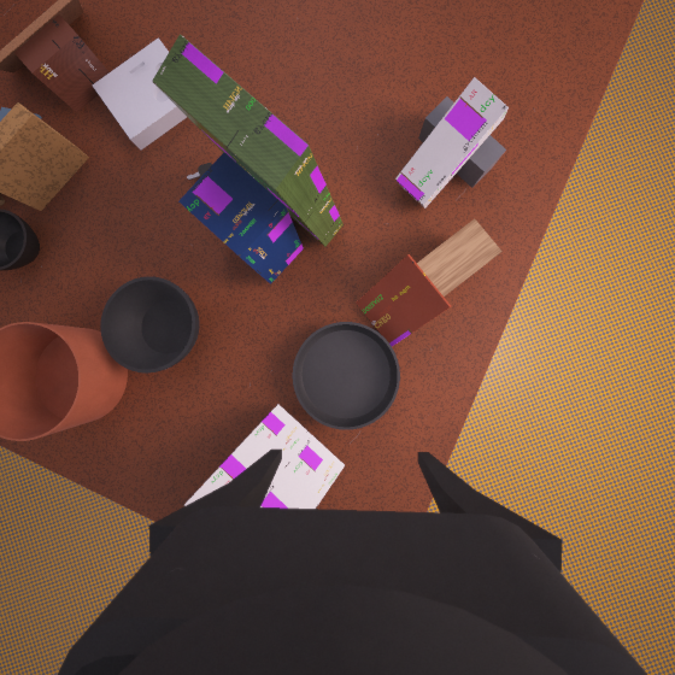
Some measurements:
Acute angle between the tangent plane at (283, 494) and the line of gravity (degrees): 62
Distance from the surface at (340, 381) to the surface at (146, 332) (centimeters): 26
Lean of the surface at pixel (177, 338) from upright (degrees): 90
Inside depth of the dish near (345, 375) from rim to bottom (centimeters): 2
